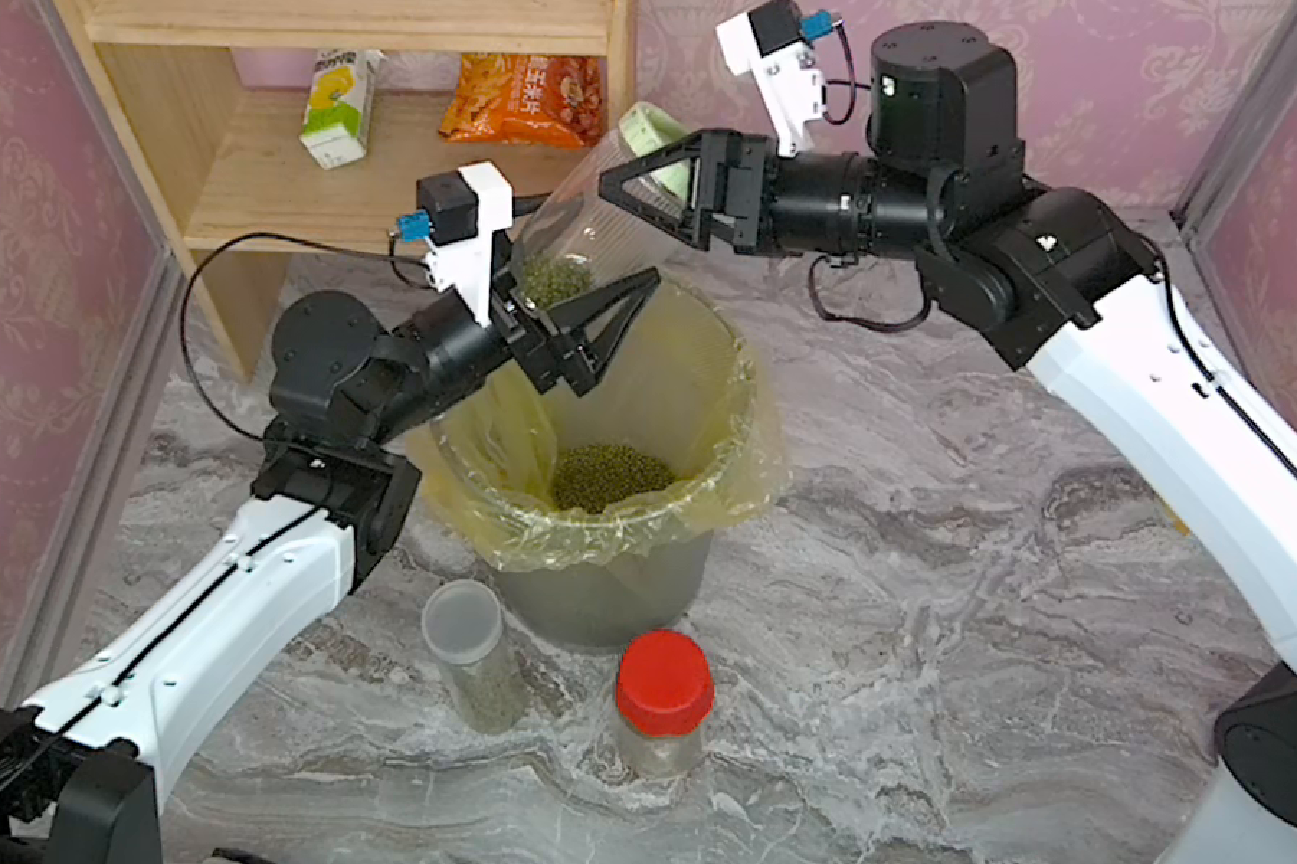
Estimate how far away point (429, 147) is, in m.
0.981
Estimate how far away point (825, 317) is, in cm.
61.9
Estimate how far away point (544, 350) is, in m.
0.636
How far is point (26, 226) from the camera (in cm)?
98.9
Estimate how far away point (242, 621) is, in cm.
51.4
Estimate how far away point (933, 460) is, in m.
1.029
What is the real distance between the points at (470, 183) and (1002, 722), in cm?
62.7
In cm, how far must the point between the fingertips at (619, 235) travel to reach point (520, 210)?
6.6
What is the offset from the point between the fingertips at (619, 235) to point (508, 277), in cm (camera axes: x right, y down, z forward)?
-6.8, 2.8, -3.1
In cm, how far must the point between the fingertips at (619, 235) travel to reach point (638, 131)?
8.6
